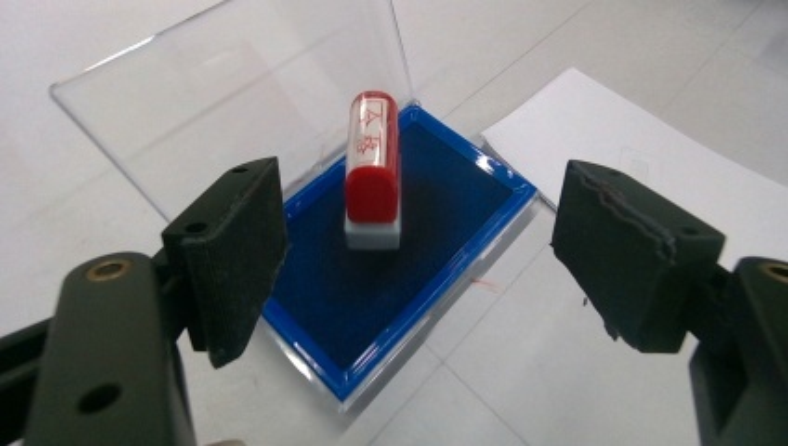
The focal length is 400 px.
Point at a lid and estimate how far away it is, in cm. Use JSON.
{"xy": [231, 90], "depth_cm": 18.3}
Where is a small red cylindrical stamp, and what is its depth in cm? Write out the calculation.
Position in the image: (372, 136)
Edge pixels: (346, 157), (398, 157)
Apparent size = 398 - 346 = 52 px
True size ≈ 1.9 cm
Distance from the camera = focal length * true size / apparent size = 400 * 1.9 / 52 = 14.6 cm
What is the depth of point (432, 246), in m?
0.18
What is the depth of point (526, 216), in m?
0.21
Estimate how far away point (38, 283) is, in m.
0.18
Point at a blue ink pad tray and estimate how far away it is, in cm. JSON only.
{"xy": [354, 301], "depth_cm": 16.8}
